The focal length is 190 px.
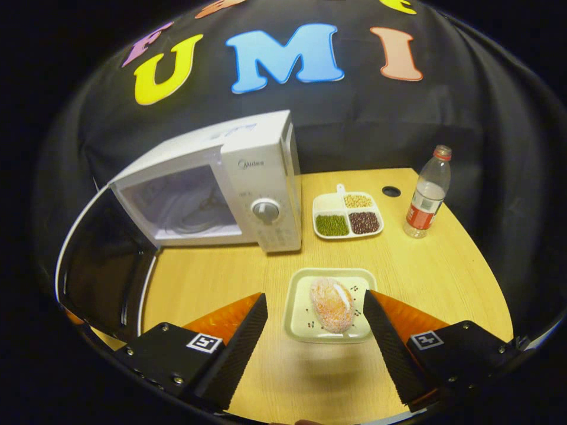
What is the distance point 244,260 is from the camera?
37.1 cm

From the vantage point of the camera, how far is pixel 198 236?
0.392m

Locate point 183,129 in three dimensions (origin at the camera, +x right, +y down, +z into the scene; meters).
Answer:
(-0.339, -0.304, 0.500)

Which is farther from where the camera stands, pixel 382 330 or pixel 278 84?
pixel 278 84

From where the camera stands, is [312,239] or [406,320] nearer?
[406,320]

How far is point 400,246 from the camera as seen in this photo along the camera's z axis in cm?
31.9

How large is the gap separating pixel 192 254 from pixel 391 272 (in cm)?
43.1

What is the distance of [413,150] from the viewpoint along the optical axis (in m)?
0.494

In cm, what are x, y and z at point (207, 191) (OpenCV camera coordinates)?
(-20.5, -6.3, 47.5)

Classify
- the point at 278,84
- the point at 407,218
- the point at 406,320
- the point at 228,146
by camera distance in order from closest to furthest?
the point at 406,320, the point at 228,146, the point at 407,218, the point at 278,84

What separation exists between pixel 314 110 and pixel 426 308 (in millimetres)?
601

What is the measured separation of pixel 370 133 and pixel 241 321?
60.4cm

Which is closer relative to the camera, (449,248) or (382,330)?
(382,330)

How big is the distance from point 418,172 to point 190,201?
75.4cm

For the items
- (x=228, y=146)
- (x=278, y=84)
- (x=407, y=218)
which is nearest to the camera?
(x=228, y=146)

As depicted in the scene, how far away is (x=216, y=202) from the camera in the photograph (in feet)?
1.472

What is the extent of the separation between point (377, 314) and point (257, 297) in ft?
0.299

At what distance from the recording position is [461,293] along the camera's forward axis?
0.638 feet

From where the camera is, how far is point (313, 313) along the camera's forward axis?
0.259 m

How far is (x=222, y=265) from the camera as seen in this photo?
1.205ft

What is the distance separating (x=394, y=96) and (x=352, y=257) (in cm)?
54.9

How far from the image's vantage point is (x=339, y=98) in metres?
0.434

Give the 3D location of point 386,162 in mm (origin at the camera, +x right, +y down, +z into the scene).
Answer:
(339, -195, 543)
